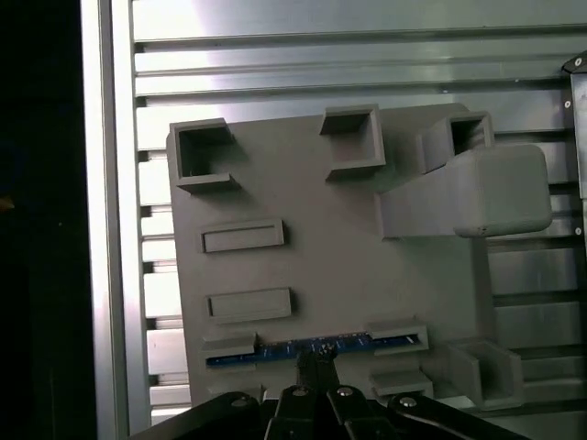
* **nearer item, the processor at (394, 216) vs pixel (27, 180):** No processor in view
